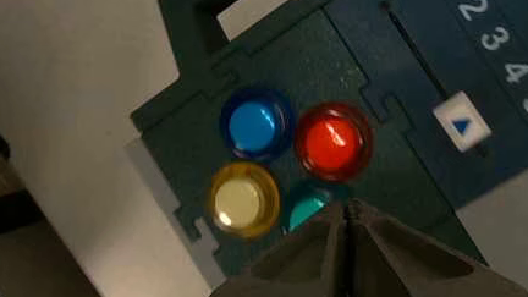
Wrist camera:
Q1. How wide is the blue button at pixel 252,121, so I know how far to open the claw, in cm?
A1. 2.0cm

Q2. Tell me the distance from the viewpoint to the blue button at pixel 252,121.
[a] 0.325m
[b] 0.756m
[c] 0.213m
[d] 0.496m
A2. [c] 0.213m

